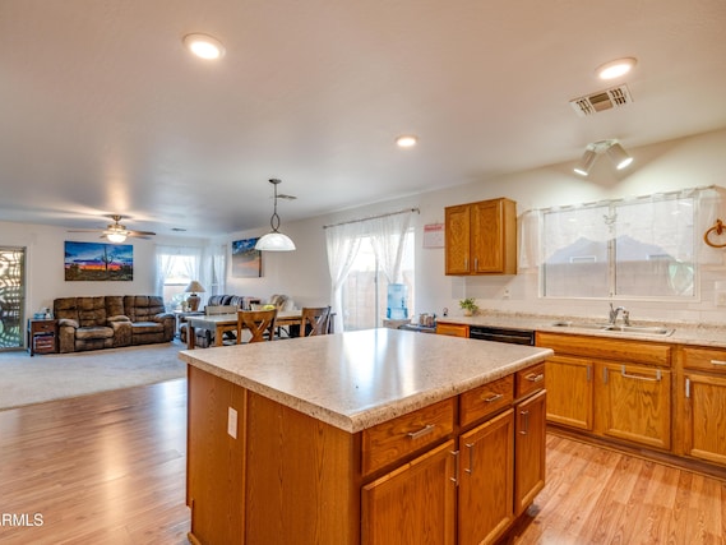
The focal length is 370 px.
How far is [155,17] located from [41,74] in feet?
3.37

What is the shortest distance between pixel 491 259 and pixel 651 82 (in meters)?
1.95

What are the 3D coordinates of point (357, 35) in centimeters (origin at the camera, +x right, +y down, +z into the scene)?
(-2, -114, 179)

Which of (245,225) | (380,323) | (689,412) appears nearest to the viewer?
(689,412)

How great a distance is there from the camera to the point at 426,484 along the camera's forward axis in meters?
1.31

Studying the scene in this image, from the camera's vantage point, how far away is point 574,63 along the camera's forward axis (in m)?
2.03

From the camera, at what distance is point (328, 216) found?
6257 mm

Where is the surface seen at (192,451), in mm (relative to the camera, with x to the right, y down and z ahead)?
(-856, 895, 1859)

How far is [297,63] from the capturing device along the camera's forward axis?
2021 mm

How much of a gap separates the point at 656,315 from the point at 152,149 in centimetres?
463

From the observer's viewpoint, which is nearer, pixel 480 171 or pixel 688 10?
pixel 688 10

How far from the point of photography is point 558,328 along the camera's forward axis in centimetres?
318

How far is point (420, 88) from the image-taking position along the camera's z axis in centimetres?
229

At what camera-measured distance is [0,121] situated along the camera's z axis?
8.91 feet

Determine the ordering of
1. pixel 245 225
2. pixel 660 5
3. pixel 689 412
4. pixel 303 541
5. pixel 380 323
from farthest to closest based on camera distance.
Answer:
1. pixel 245 225
2. pixel 380 323
3. pixel 689 412
4. pixel 660 5
5. pixel 303 541

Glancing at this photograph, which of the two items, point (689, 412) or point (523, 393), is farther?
point (689, 412)

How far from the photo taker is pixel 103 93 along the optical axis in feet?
7.69

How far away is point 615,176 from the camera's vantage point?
3416 mm

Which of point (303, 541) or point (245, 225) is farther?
point (245, 225)

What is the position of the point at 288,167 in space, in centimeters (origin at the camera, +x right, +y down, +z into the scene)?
(-76, -107, 382)

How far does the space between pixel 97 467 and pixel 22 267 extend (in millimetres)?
6906

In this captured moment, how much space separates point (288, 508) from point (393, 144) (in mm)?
2785

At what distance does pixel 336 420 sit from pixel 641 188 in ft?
11.7
